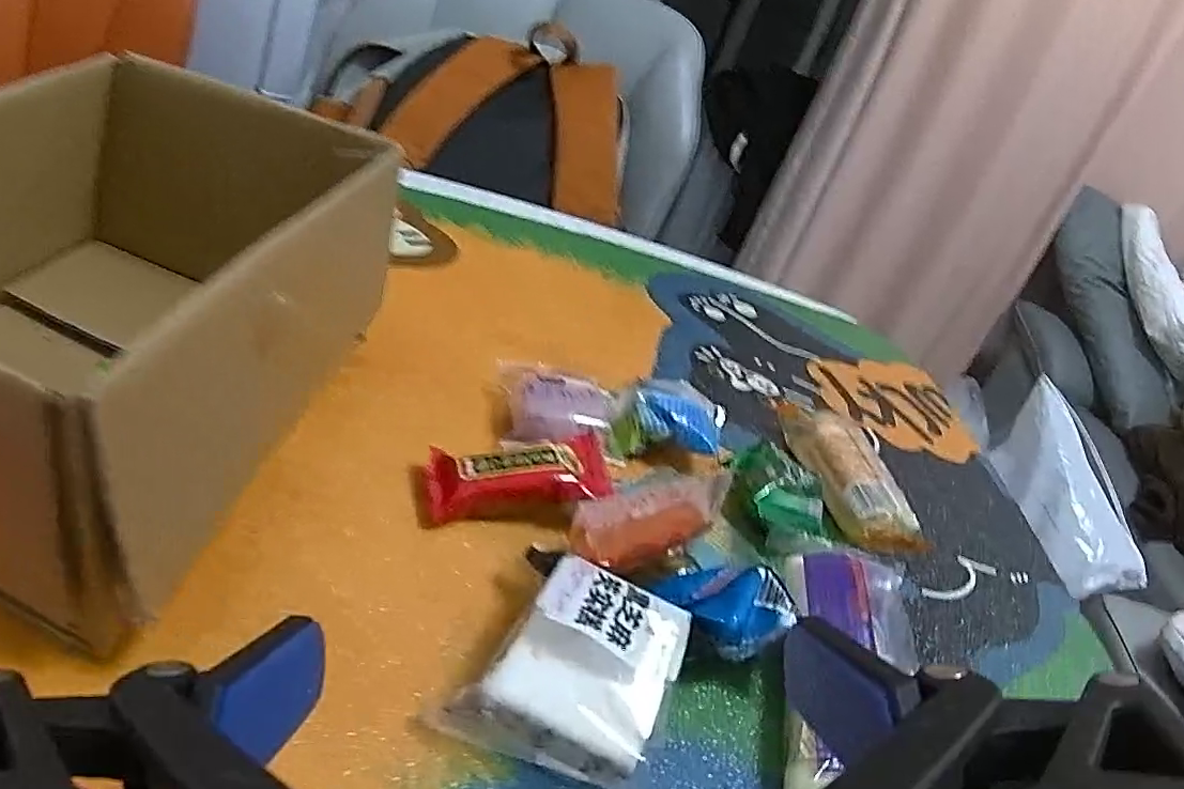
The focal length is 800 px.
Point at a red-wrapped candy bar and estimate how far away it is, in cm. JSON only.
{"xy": [486, 483], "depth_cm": 29.5}
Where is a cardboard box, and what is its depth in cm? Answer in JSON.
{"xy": [45, 320], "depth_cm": 28.8}
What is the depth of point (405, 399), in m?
0.35
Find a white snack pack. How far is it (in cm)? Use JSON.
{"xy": [574, 692], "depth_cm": 22.6}
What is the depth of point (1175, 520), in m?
1.37
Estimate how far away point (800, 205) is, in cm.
165.9
